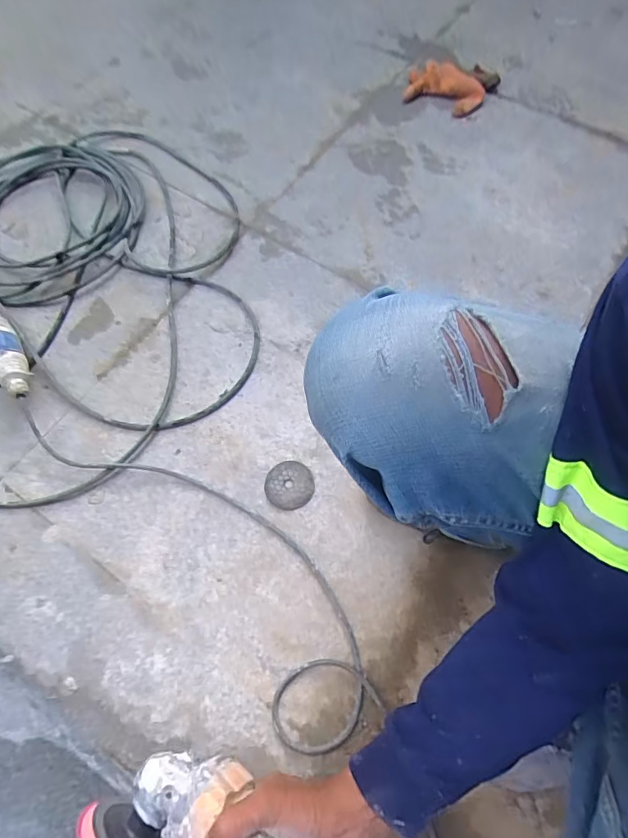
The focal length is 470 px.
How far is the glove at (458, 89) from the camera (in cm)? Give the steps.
Endpoints: (412, 69), (492, 92)
Actual size ≈ 18.5 cm
Apparent size = √((492 - 412)² + (92 - 69)²) = 83 px
Distance from the camera = focal length · actual size / apparent size = 470 · 18.5 / 83 = 104.8 cm
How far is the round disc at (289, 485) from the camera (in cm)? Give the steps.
Endpoints: (263, 485), (315, 485)
Actual size ≈ 7.5 cm
Apparent size = 315 - 263 = 52 px
Distance from the camera = focal length · actual size / apparent size = 470 · 7.5 / 52 = 67.8 cm
